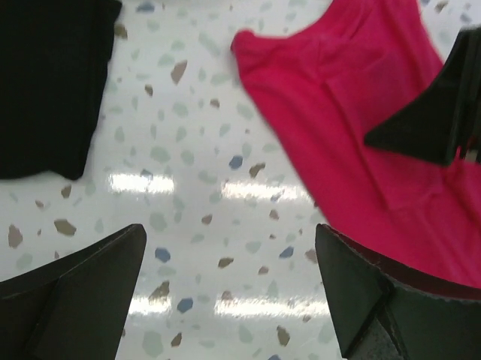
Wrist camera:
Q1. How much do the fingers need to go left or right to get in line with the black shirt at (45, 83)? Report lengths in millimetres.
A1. About 171mm to the left, I think.

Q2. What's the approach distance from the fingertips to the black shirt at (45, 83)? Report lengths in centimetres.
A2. About 16.1cm along the axis.

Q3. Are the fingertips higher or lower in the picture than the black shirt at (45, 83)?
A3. In the picture, the fingertips appear lower than the black shirt at (45, 83).

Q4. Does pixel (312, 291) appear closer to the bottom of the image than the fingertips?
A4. Yes.

